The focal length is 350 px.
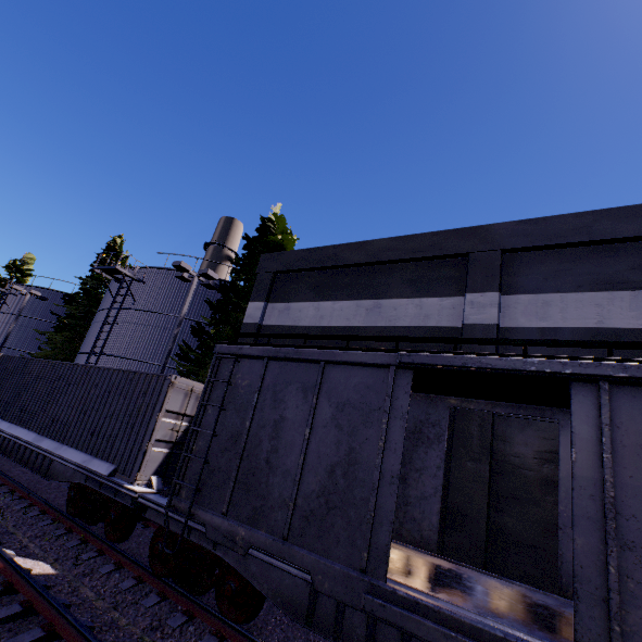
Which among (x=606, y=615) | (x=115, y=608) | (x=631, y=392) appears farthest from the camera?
(x=115, y=608)

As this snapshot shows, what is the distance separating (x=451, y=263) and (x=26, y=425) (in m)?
15.3

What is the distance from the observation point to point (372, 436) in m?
5.32

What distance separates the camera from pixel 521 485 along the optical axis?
27.0ft

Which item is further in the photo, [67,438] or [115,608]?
[67,438]

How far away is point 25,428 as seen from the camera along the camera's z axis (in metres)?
11.7

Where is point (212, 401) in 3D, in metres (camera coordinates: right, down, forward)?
(-2.28, 1.70, 7.30)

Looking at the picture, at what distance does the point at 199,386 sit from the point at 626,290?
11439 millimetres

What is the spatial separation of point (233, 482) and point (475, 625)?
13.5 feet

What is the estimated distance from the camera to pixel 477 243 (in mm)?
11093

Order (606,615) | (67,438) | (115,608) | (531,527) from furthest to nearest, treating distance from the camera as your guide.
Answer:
(67,438) → (531,527) → (115,608) → (606,615)

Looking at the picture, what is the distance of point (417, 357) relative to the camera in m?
5.29

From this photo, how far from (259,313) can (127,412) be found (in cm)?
671

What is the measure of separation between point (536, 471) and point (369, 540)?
5.73m

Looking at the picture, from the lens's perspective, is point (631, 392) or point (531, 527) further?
point (531, 527)

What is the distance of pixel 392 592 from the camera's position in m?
4.34

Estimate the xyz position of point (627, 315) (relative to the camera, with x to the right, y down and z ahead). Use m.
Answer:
(7.64, -0.13, 8.58)

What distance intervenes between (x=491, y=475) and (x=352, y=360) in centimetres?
557

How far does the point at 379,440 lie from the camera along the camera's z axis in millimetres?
5189

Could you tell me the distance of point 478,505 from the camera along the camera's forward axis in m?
8.31

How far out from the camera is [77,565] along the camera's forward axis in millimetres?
6824

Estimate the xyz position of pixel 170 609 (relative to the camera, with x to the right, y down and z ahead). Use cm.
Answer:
(-267, 511, 604)

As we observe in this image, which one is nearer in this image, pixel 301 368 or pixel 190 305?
pixel 301 368
